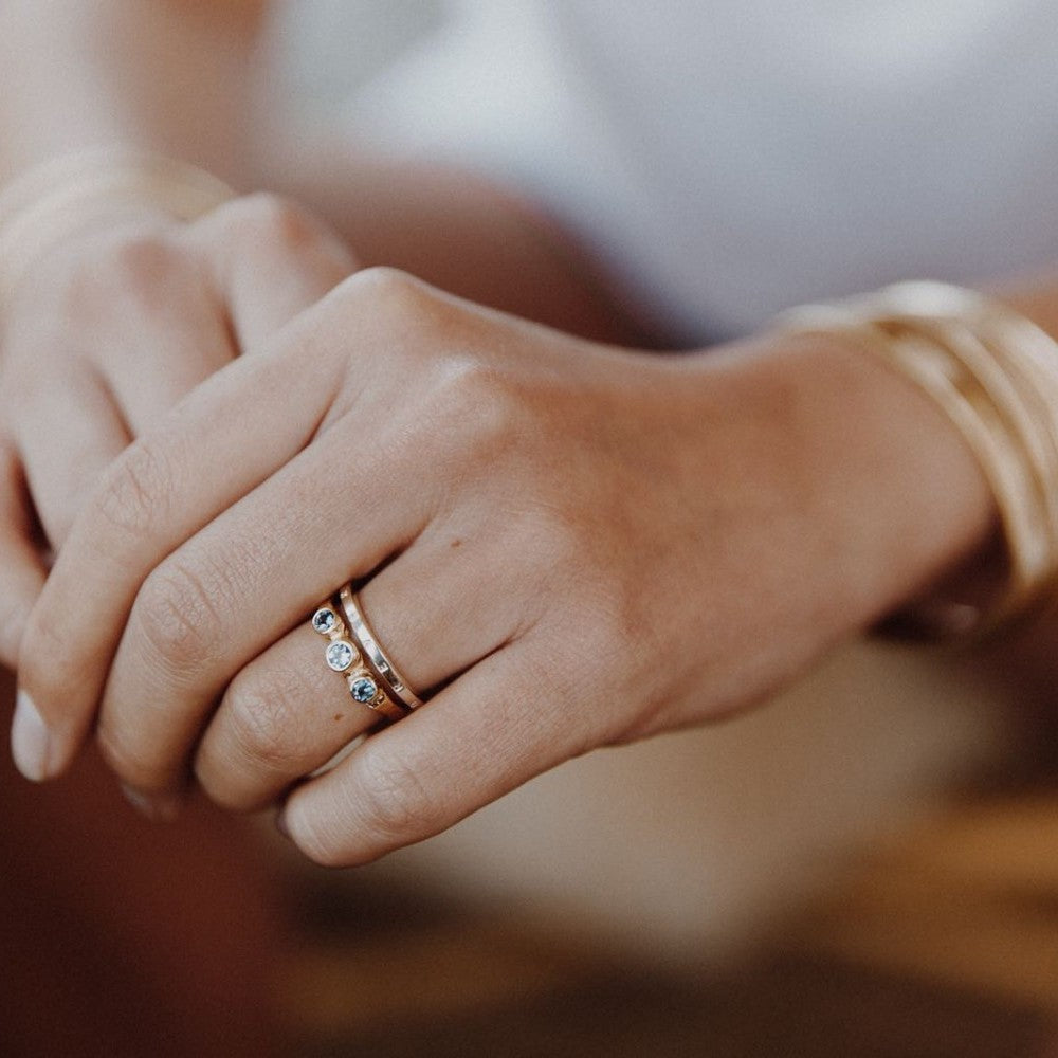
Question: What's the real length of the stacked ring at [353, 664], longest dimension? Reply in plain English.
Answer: Measured end to end, the stacked ring at [353, 664] is approximately 0.018 metres.

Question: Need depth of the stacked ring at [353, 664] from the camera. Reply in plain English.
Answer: In camera coordinates, the stacked ring at [353, 664] has a depth of 0.227 metres.

